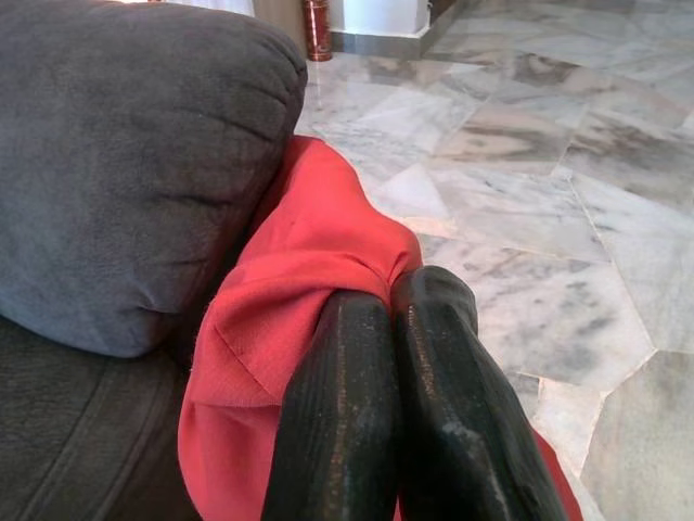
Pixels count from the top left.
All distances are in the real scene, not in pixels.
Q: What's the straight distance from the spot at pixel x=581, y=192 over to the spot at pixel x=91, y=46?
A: ~111.9cm
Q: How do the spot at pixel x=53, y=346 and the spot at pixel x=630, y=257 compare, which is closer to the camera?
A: The spot at pixel x=53, y=346
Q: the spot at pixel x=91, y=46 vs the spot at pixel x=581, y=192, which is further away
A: The spot at pixel x=581, y=192
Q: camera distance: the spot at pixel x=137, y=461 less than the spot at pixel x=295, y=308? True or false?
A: False
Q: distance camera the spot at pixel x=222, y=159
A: ~26.2cm
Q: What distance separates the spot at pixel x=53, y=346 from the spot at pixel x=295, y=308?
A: ~25.7cm
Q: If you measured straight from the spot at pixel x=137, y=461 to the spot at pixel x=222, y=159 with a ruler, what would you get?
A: ~19.0cm
